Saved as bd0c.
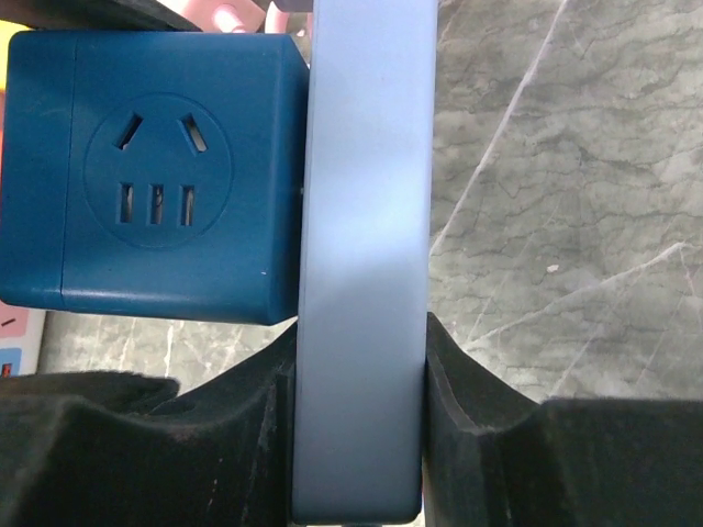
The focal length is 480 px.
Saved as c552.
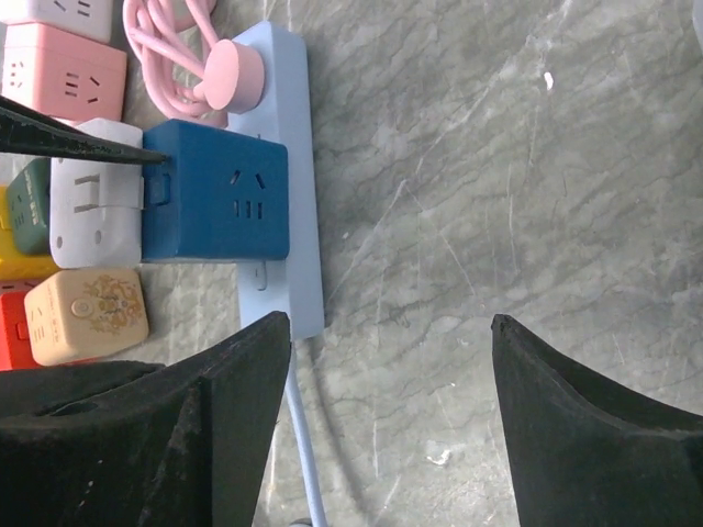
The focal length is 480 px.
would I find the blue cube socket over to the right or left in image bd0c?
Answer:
Left.
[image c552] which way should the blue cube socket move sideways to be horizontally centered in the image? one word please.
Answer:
Right.
